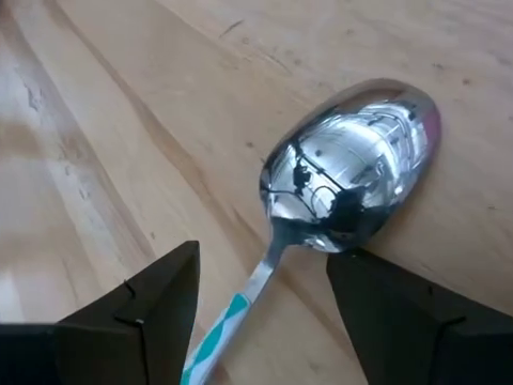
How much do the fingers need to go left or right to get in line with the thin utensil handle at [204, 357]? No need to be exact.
Left: 2 centimetres

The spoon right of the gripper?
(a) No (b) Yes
(b) Yes

